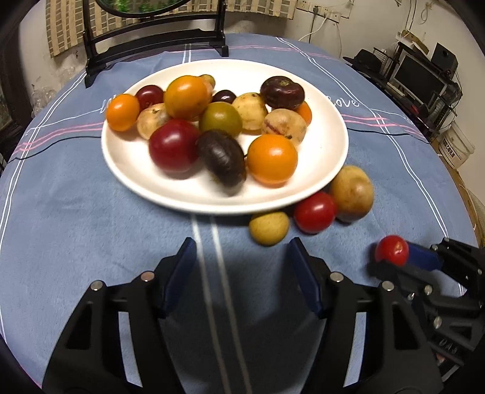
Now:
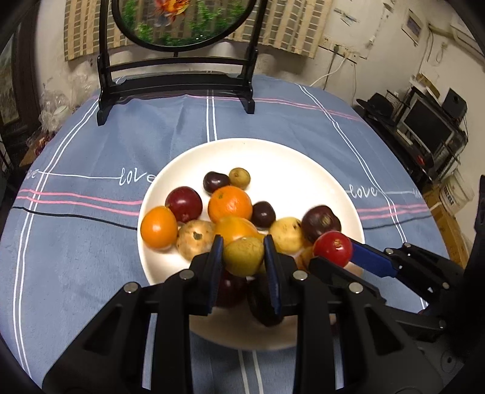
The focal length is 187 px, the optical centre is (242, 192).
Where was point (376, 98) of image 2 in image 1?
[362, 54]
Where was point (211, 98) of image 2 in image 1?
[188, 51]
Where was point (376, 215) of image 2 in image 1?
[362, 121]
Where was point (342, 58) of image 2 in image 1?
[322, 18]
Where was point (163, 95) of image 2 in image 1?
[144, 56]
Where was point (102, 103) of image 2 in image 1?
[88, 69]
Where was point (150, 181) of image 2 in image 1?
hidden
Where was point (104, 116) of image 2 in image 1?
[91, 80]
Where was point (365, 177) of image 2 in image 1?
[344, 93]
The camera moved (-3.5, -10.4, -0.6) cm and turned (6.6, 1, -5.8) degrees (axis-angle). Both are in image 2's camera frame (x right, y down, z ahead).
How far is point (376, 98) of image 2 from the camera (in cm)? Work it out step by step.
In image 1: (362, 54)
Lens distortion: too large to triangulate
Depth: about 89.6 cm
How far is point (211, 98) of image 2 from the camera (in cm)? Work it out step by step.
In image 1: (188, 51)
Lens distortion: too large to triangulate
Depth: about 40.6 cm
